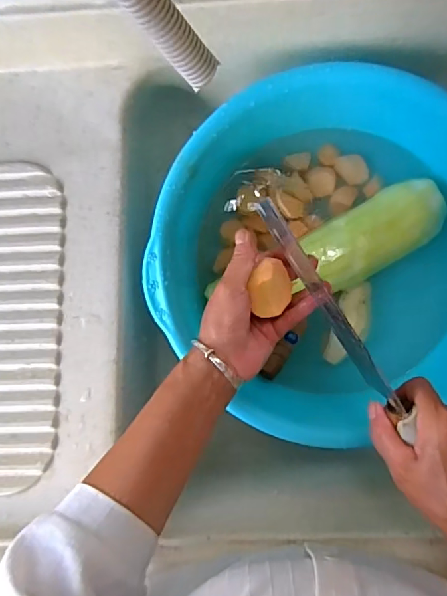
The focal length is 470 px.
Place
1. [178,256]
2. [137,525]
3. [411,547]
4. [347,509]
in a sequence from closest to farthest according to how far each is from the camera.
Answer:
[137,525], [411,547], [347,509], [178,256]

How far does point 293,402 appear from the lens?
0.50 metres

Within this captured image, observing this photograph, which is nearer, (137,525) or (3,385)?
(137,525)

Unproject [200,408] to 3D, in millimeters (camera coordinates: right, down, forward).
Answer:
(-16, 84, 365)

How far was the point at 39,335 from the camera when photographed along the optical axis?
0.46 metres

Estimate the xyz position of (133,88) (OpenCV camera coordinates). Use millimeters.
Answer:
(-92, -218, 494)

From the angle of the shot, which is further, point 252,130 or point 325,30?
point 252,130

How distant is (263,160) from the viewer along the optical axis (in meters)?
0.54

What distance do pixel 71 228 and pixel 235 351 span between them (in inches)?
8.58

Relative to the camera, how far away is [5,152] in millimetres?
495

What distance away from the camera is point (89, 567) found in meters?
0.30

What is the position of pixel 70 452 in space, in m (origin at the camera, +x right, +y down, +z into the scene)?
(-0.138, 0.141, 0.447)

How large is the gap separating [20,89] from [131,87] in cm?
11.1

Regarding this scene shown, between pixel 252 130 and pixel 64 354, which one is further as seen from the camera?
pixel 252 130

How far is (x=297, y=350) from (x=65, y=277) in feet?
0.86

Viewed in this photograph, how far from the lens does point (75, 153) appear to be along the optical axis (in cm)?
48.7

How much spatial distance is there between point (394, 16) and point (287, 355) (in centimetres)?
35.4

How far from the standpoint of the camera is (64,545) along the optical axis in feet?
1.02

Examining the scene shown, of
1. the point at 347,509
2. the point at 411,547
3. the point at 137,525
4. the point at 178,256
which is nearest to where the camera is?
the point at 137,525

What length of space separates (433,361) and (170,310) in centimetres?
28.6

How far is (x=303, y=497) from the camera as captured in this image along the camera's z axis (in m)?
0.45

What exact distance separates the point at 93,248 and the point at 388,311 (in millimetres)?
331

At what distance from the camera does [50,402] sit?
45.3 cm
